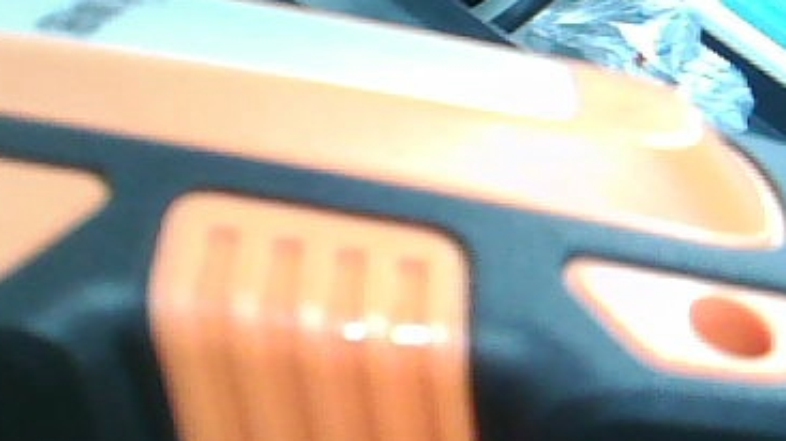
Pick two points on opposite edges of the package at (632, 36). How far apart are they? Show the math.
Physical size ≈ 29.0 cm
Edge pixels: (563, 6), (747, 87)
Size in the image = √((747 - 563)² + (87 - 6)²) = 201 px
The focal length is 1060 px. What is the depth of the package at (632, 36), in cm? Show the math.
Depth = focal length · physical size / size in the image = 1060 · 29.0 / 201 = 152.9 cm
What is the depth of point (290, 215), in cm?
6.5
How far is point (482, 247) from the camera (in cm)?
6.6
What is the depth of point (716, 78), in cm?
147.3
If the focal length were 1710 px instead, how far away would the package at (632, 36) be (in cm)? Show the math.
Depth = focal length · physical size / size in the image = 1710 · 29.0 / 201 = 246.7 cm
